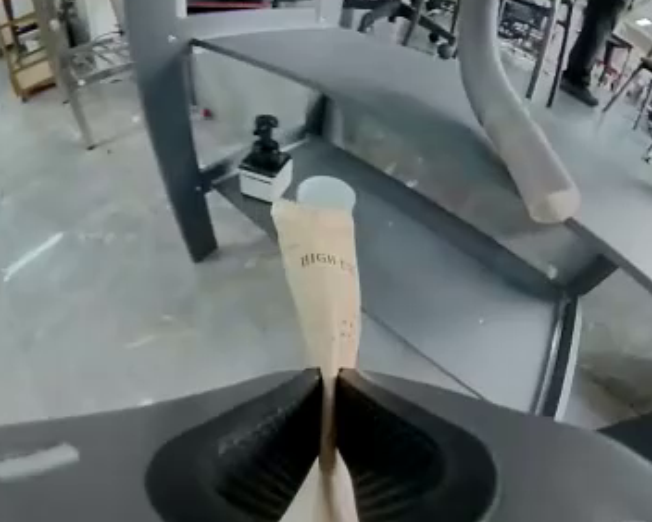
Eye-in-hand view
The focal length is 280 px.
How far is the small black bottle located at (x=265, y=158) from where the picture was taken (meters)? about 0.412 m
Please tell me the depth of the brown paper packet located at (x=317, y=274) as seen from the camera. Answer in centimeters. about 12.0 cm
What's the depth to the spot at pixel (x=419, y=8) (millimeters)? about 617 mm
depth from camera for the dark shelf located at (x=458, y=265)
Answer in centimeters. about 45.3 cm
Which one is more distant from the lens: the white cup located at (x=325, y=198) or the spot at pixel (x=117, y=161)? the spot at pixel (x=117, y=161)
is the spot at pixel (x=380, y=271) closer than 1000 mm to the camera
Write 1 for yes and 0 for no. 1
